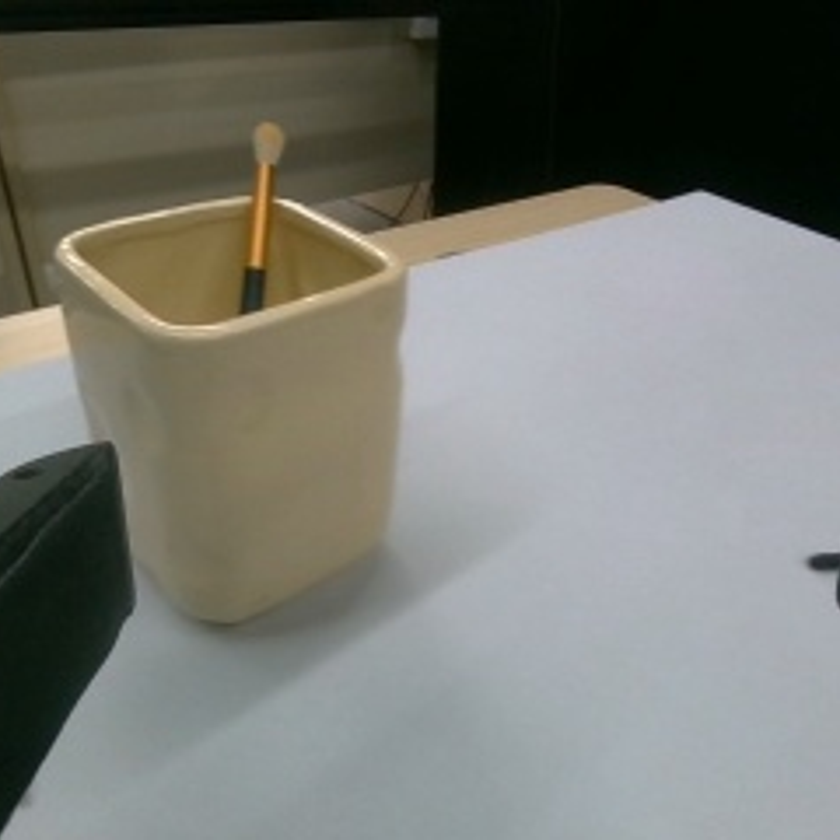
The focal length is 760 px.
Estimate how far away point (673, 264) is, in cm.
51.4
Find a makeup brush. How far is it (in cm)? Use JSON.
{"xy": [267, 131], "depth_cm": 25.0}
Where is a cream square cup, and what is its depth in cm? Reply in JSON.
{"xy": [243, 404], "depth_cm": 19.3}
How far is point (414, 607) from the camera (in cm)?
25.7
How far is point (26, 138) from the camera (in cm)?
127.6
